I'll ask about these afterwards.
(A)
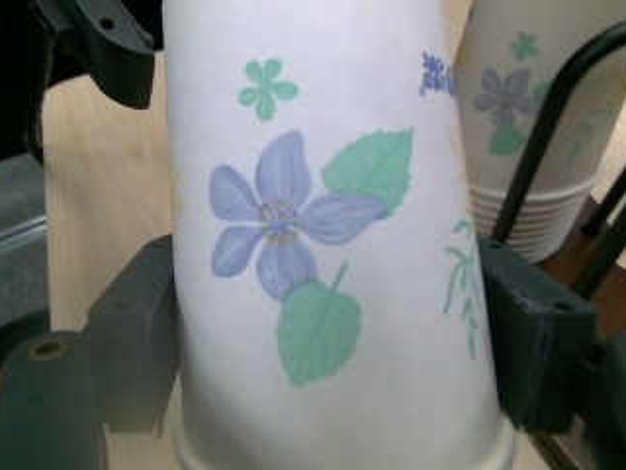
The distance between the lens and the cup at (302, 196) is 53 mm.
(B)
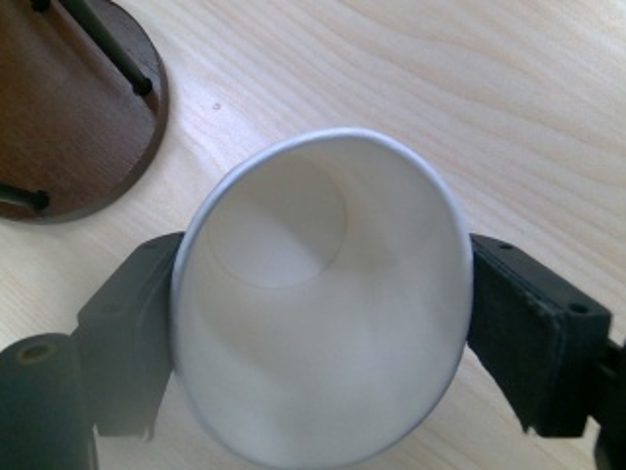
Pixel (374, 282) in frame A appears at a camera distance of 53 mm.
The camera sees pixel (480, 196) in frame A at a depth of 179 mm.
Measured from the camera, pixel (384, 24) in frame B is 192 mm away.
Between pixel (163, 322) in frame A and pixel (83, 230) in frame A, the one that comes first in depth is pixel (163, 322) in frame A.
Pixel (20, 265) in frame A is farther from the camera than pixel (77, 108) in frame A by 750 mm.
